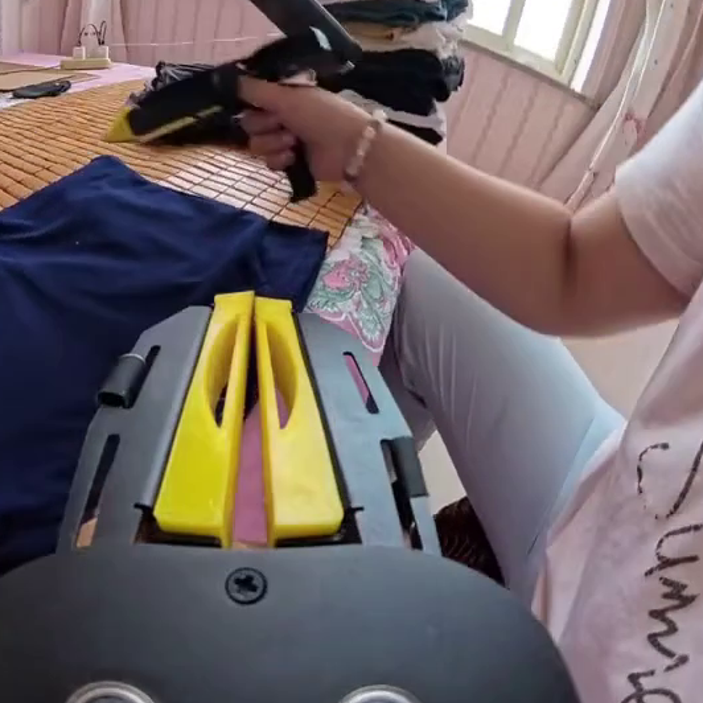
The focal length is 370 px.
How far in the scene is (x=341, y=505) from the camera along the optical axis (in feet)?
0.231

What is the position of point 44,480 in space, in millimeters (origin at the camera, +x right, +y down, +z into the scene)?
(-162, 80, 153)

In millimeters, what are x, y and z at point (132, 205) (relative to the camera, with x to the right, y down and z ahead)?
(-222, -149, 316)

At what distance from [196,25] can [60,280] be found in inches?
75.04

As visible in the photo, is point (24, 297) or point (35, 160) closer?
point (24, 297)

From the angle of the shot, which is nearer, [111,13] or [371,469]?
[371,469]

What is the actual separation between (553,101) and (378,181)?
5.229 ft

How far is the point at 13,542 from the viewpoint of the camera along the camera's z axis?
125mm

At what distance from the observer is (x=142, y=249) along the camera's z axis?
29.6 centimetres

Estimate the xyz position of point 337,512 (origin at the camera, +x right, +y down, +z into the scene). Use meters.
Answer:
(-0.002, 0.030, 0.068)

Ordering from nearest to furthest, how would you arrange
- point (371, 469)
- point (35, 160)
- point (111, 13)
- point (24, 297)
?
point (371, 469), point (24, 297), point (35, 160), point (111, 13)

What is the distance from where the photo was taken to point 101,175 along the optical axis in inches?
13.02

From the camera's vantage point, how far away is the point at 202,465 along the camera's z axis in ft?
0.225

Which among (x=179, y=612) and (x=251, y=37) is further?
(x=251, y=37)

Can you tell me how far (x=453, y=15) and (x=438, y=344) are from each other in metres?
0.622

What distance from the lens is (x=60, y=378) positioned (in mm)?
195

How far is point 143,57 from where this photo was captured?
1372mm

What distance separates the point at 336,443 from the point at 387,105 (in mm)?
663

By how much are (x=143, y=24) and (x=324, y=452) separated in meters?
2.330

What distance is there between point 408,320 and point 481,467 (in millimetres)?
201

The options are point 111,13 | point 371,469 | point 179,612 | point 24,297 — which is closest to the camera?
point 179,612

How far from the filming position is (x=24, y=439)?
160 millimetres

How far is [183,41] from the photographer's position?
1.314m
